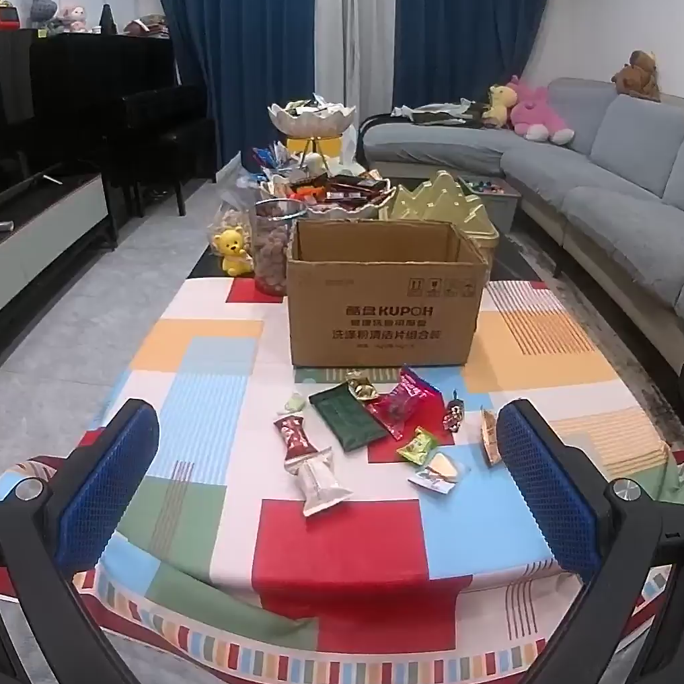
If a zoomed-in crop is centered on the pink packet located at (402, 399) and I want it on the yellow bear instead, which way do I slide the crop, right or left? left
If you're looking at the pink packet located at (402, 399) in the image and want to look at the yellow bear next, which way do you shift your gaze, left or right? left
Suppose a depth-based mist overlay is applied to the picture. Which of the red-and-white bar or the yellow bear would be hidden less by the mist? the red-and-white bar
